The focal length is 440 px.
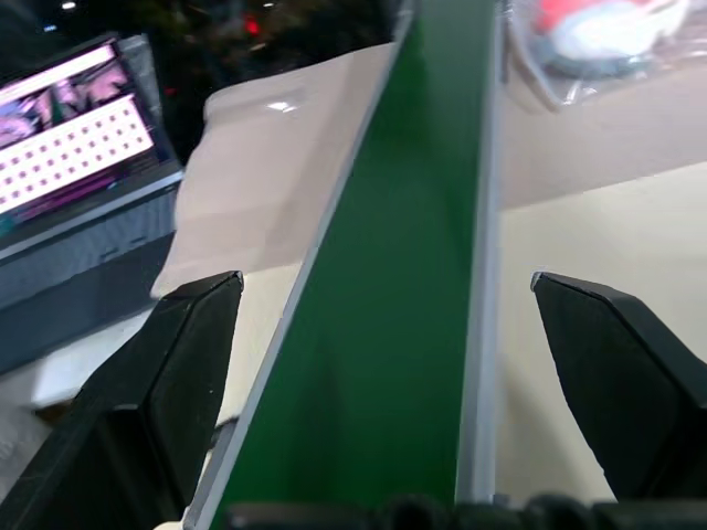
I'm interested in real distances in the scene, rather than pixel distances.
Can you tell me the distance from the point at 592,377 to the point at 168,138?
658 millimetres

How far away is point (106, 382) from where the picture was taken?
0.063 metres

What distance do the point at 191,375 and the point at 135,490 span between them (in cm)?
1.8

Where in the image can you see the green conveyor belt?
(387, 332)

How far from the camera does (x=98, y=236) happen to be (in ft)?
1.877

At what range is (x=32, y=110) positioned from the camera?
601 millimetres

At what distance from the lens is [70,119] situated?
1.990 ft

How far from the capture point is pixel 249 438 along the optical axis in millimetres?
144

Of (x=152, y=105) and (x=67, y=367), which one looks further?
(x=152, y=105)

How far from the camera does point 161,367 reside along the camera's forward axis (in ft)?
0.213

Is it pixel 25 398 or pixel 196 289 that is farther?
pixel 25 398

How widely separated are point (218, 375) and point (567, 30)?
1.448 feet

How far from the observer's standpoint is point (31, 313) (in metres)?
0.524

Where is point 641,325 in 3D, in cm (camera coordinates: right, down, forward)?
(4.9, 1.0, 7.3)

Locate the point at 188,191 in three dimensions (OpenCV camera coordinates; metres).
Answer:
(-0.173, -0.079, 0.459)

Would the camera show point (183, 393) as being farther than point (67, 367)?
No

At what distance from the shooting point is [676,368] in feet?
0.212

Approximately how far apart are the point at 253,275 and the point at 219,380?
0.252 meters
